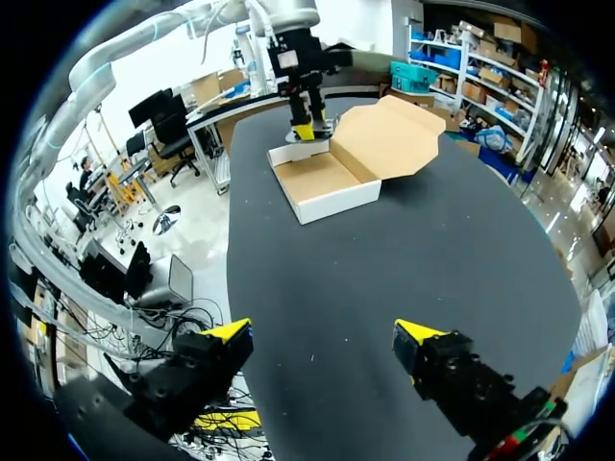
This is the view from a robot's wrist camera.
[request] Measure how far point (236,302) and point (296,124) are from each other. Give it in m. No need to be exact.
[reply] Estimated: 0.27 metres.
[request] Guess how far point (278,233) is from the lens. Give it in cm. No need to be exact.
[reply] Its depth is about 31 centimetres.
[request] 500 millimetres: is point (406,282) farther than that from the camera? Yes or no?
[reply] No
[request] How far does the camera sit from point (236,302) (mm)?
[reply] It's 246 millimetres away.
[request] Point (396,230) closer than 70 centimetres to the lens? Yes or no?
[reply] Yes
